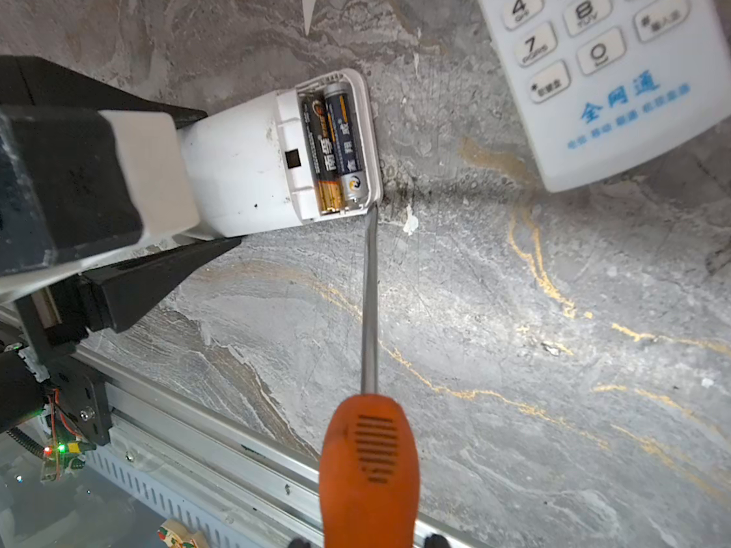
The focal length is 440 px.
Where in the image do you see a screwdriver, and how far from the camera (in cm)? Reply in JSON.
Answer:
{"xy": [374, 471], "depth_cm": 8.2}

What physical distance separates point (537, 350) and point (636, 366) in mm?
34

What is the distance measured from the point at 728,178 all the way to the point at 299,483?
25.4cm

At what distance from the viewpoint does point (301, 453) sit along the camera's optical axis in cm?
26.0

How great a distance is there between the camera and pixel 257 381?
0.26m

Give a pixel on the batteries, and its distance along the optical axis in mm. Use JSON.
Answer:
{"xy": [342, 139], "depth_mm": 182}

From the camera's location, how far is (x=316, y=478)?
0.26 m

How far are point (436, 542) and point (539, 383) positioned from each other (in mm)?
119

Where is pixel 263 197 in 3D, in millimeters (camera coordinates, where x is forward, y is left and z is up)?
(199, 46, 31)

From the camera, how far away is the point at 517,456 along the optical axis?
0.621 ft

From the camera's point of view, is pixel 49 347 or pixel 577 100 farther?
pixel 49 347

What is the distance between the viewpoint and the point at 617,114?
12.4cm

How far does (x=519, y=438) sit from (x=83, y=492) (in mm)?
473

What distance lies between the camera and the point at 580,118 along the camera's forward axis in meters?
0.13

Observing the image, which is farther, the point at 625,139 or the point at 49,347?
the point at 49,347

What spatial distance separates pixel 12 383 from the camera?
363mm

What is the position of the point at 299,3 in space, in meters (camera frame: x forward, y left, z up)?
(0.189, 0.027, 0.103)

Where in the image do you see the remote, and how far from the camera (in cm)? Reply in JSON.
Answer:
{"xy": [237, 165], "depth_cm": 20.1}

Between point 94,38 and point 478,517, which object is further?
point 94,38

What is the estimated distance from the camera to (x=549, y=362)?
173 millimetres
